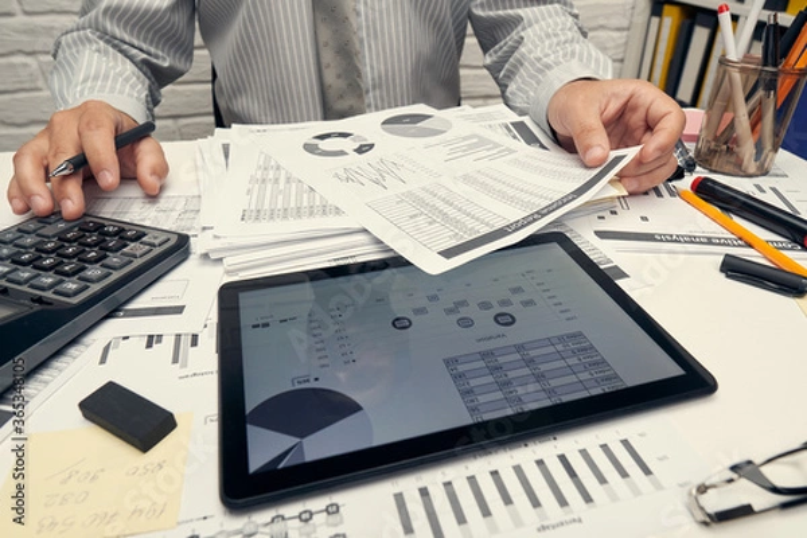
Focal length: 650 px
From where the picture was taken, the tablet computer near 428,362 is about 0.348 meters away.
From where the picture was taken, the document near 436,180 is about 0.503 meters away.
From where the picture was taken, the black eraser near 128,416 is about 0.325 meters away.
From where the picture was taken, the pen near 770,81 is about 0.524 meters away.
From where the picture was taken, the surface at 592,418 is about 0.323 meters away.
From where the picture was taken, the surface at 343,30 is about 0.744 meters away.
